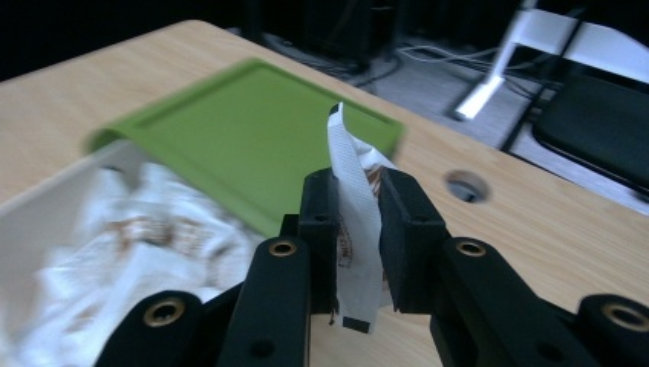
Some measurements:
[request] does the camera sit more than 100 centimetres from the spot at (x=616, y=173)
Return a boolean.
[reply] False
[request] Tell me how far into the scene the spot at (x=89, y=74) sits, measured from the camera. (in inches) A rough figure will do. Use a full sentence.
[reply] The spot at (x=89, y=74) appears at a camera distance of 19 inches.
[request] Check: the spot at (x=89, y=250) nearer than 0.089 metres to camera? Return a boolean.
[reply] False
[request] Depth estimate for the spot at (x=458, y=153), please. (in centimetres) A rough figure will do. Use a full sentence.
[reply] The spot at (x=458, y=153) is at a depth of 40 centimetres.
